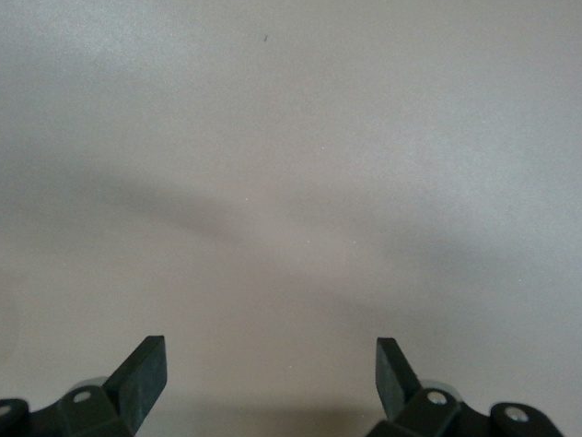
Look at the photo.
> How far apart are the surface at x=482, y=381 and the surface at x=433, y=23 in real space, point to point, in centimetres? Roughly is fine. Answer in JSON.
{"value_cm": 34}
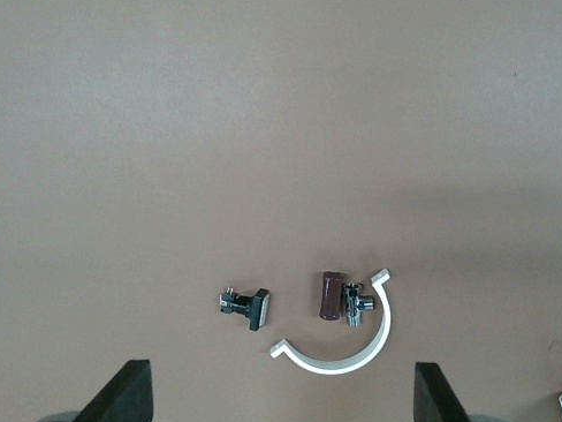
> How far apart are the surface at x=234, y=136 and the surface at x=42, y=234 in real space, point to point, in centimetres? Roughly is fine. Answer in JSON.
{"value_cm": 30}
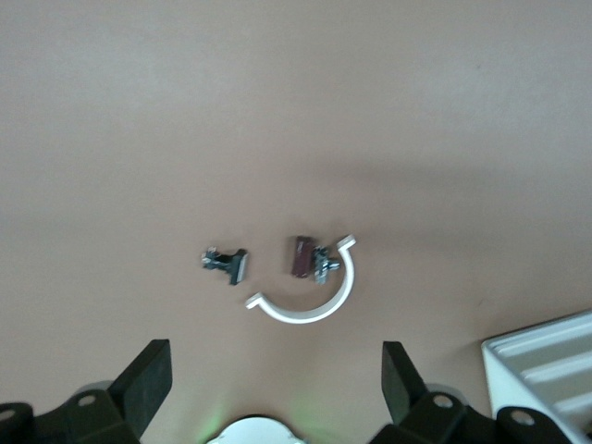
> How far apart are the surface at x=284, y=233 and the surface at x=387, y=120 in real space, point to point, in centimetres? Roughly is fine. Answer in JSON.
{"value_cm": 23}
